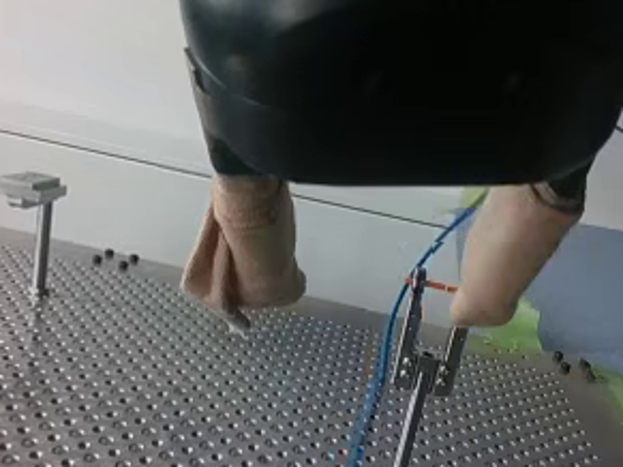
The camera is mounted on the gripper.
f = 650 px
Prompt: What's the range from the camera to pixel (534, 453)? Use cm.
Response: 50.2

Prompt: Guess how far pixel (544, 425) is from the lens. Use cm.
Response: 55.1

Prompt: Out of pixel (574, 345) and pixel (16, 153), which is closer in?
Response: pixel (574, 345)

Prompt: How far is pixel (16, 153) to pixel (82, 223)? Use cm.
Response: 17.5

